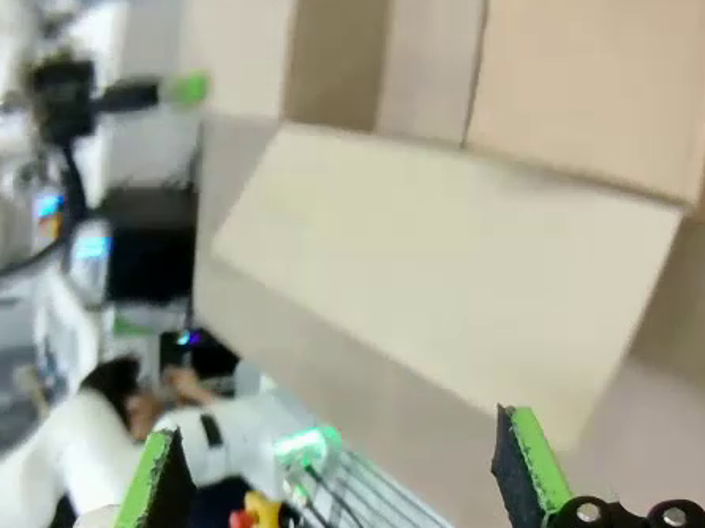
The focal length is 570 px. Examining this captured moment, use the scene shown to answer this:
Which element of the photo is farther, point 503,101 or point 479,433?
point 479,433

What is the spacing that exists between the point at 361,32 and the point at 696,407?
0.400m

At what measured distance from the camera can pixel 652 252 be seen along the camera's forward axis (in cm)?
23.0

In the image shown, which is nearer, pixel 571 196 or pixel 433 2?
pixel 571 196

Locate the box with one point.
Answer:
(443, 272)

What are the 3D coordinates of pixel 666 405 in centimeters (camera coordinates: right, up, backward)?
(20.5, -8.8, -32.7)

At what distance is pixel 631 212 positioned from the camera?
245mm

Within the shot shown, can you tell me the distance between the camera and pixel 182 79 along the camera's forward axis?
0.508 meters

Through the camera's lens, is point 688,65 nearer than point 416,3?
Yes

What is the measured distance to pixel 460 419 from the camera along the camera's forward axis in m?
0.462

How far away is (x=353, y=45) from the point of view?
48.3 cm

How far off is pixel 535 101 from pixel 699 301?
16.5cm

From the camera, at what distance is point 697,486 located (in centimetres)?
30.3

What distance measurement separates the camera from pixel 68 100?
46.2 centimetres

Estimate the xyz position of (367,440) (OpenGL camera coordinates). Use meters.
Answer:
(0.016, -0.174, -0.552)

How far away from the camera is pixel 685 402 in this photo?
0.317 metres

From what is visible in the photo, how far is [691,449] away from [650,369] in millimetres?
60

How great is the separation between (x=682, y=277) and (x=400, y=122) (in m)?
0.292
